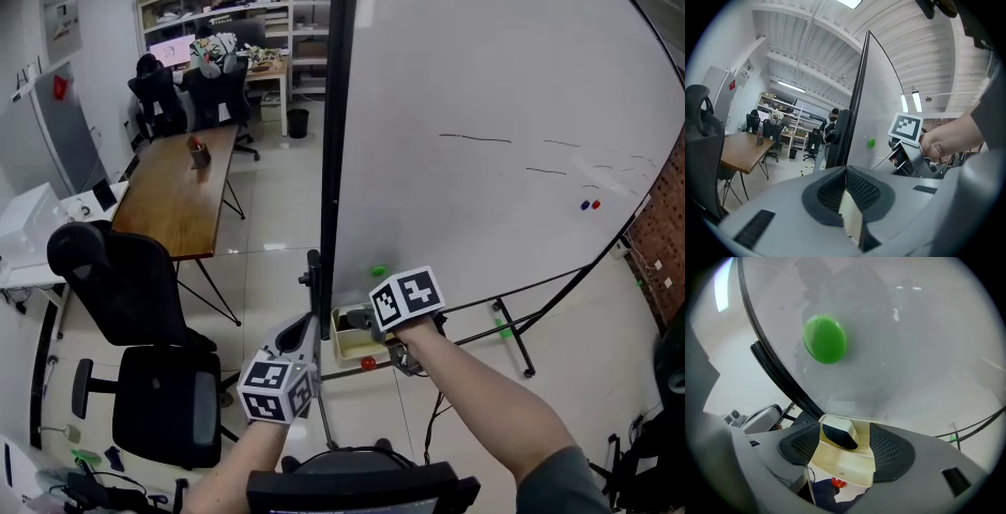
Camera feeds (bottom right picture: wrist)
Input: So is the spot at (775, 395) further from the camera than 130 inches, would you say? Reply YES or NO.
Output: NO
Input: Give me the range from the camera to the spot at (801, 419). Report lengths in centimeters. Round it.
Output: 83 centimeters
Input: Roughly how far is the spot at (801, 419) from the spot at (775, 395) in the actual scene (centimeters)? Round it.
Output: 166 centimeters
